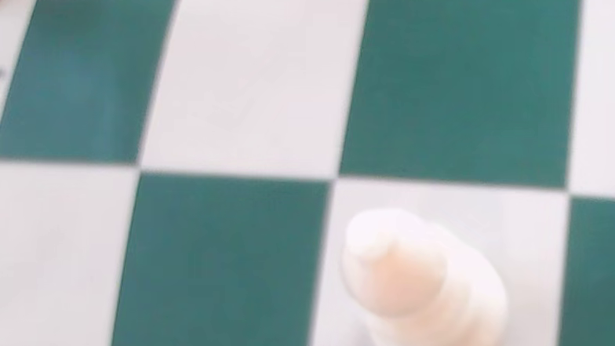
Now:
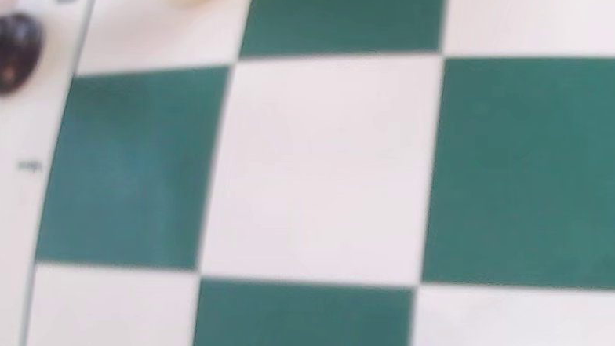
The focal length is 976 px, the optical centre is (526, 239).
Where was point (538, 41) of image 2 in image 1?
out of view
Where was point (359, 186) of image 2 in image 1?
[288, 90]
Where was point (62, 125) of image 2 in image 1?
[26, 38]
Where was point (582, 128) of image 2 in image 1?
[493, 41]
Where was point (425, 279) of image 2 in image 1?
[342, 173]
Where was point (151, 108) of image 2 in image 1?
[106, 21]
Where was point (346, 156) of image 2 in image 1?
[278, 63]
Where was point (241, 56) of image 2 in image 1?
out of view
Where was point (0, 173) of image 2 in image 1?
out of view
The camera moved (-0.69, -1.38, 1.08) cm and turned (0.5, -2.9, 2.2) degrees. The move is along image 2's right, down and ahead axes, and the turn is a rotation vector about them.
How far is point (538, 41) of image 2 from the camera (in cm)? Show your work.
Match in image 1: out of view, so can't triangulate
Depth ≈ 14.5 cm
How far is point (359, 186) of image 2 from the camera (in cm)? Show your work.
Match in image 1: (288, 90)
Lens distortion: too large to triangulate
Depth ≈ 14.4 cm
